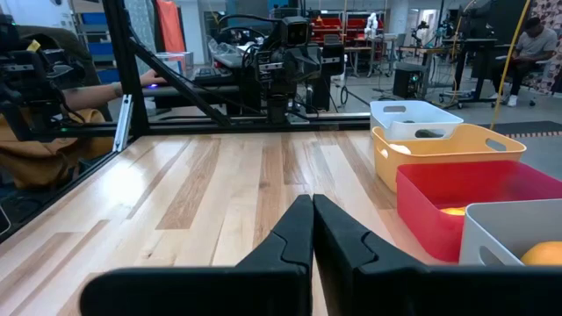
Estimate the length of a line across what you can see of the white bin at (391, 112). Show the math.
Real size ~ 18.4 cm
Edges: (371, 120), (463, 120)
Size in pixels = 463 - 371 = 92 px
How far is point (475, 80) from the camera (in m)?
4.705
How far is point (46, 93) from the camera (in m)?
0.663
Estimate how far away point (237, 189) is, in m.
0.476
